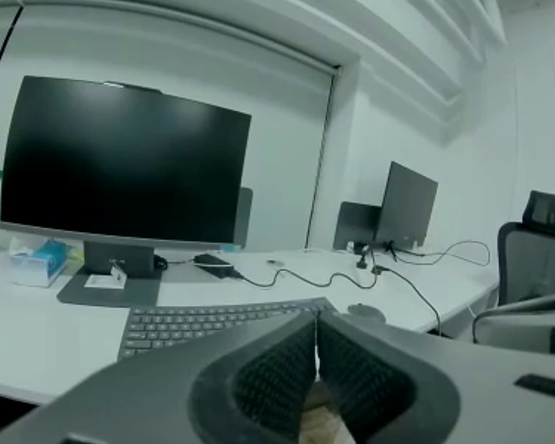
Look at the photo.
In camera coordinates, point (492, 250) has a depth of 43in.
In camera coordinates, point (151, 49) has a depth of 31in.
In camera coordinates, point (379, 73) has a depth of 40in.
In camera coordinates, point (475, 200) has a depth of 47in.
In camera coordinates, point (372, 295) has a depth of 24in.
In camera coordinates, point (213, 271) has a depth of 25in.
